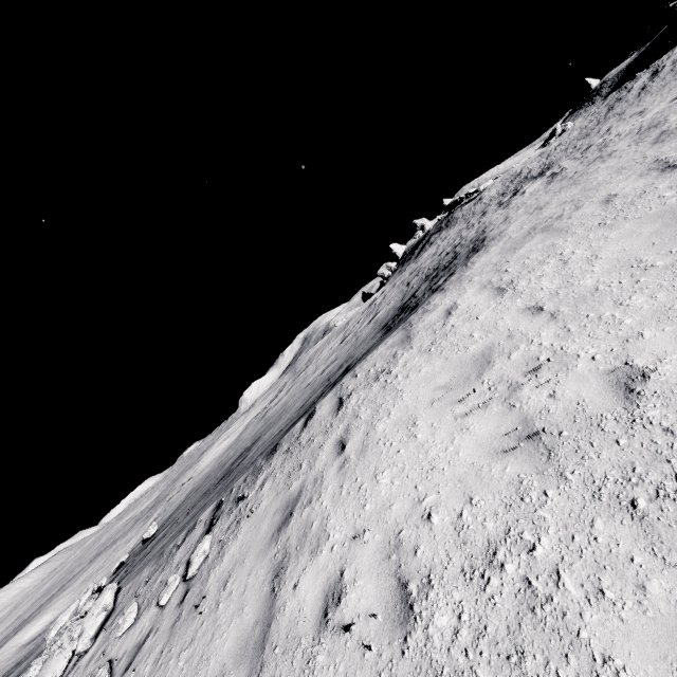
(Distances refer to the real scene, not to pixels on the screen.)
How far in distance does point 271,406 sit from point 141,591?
14718 mm

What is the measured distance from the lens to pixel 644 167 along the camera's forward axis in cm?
767

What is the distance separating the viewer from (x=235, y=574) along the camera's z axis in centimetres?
562

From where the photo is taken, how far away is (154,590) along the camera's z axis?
24.3ft

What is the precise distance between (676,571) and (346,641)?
291cm

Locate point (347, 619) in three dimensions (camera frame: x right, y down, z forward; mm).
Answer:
(96, 2995, 3609)

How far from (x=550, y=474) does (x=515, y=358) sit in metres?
2.09

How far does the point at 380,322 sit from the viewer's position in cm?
1684

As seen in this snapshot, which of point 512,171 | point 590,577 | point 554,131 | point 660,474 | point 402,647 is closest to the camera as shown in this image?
point 590,577

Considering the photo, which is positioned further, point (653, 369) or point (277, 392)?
point (277, 392)

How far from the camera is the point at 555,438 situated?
3.69m

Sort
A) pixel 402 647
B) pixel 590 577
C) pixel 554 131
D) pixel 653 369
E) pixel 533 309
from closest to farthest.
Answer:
pixel 590 577, pixel 402 647, pixel 653 369, pixel 533 309, pixel 554 131

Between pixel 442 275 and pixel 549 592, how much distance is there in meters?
11.7

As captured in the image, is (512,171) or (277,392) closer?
(277,392)

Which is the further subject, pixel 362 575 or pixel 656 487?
pixel 362 575

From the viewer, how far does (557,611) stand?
101 inches

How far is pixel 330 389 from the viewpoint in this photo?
29.9 feet

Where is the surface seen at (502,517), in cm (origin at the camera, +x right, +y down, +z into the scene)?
(164, 178, 337)

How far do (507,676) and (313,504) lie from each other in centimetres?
343

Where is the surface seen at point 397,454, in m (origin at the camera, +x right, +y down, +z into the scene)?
(0.87, 1.71, 4.99)

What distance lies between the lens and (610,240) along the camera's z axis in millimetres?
5973

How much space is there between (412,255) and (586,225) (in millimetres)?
32623

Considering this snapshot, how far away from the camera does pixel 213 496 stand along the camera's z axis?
10359mm
